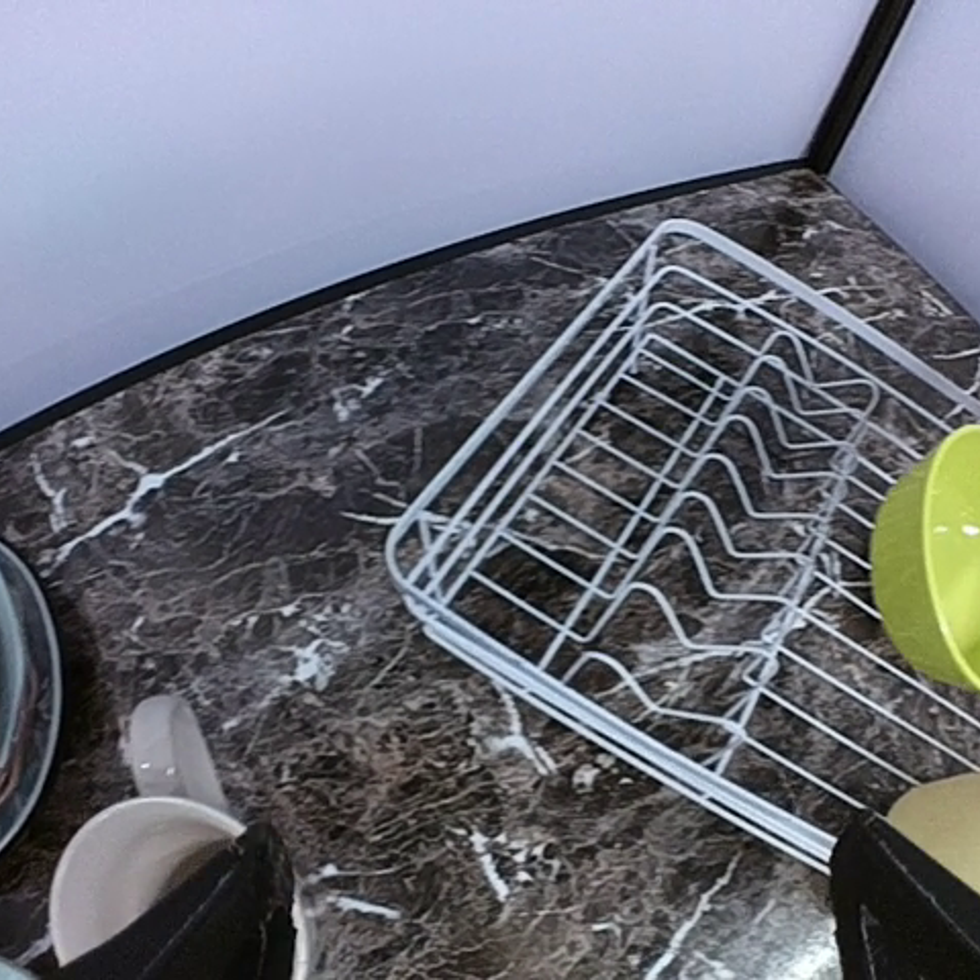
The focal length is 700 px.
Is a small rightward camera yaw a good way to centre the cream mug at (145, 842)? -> no
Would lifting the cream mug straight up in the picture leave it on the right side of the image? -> no
